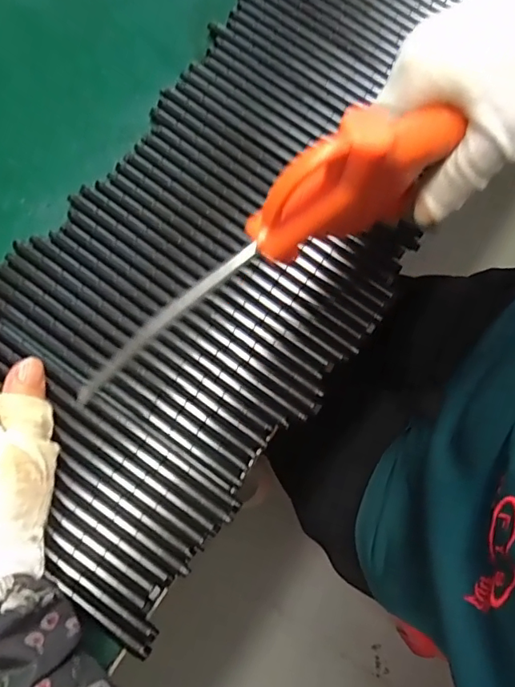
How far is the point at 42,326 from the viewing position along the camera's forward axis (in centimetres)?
28.6

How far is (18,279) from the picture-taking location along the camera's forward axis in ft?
0.960

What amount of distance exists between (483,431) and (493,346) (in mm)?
92

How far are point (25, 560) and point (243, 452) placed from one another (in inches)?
4.23

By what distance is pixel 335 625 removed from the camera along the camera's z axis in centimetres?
96.7

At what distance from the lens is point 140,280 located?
291 millimetres

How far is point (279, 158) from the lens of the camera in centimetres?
31.1

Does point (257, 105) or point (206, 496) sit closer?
point (206, 496)

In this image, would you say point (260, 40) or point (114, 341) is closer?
point (114, 341)

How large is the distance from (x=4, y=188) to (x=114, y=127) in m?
0.073

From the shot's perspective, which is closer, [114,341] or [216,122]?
[114,341]

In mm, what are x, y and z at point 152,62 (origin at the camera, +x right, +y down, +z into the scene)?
(-63, -172, 332)

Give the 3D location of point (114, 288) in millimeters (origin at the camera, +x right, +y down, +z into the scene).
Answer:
(-77, -29, 290)

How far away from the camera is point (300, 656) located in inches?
37.18

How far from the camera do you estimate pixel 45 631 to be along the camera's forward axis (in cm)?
21.1

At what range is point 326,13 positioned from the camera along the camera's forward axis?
339 mm

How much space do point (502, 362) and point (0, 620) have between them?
330 millimetres

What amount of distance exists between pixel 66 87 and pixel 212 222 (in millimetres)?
126

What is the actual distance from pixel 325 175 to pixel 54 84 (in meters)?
0.228

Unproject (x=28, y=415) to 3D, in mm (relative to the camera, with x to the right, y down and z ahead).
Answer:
(-107, 34, 252)

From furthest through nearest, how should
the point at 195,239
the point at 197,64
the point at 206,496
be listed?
the point at 197,64 → the point at 195,239 → the point at 206,496

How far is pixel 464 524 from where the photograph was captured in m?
0.301

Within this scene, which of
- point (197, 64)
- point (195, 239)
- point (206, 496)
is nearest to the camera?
point (206, 496)
